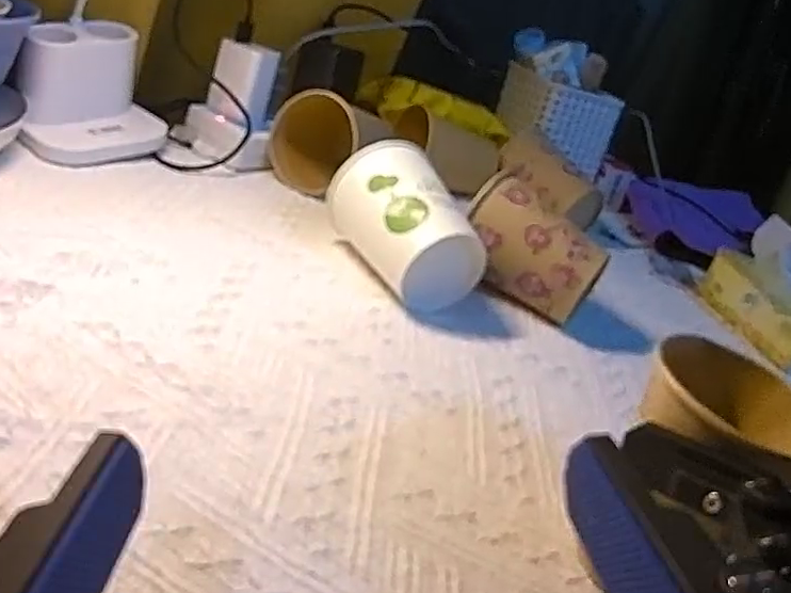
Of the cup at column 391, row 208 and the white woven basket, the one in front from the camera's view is the cup.
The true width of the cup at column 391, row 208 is 5.7 cm.
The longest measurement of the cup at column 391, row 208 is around 10.2 cm.
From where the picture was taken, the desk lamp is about 40.3 cm away.
